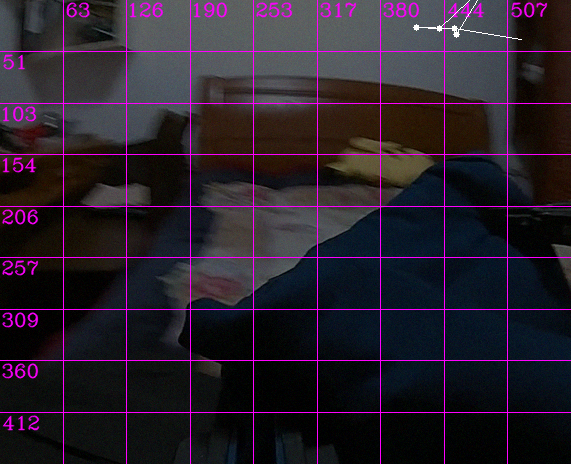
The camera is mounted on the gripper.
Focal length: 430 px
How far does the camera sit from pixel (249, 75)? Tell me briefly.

1.83 m from the camera.

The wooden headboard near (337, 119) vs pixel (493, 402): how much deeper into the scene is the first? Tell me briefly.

I'd say 1.72 m.

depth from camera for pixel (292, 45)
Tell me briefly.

It's 1.81 m away.

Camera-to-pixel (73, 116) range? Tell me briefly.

Close to 1.81 m.

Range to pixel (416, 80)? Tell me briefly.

Somewhere near 1.87 m.

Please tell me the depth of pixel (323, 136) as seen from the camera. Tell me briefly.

Close to 1.80 m.

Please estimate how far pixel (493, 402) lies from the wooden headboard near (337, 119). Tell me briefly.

~1.81 m

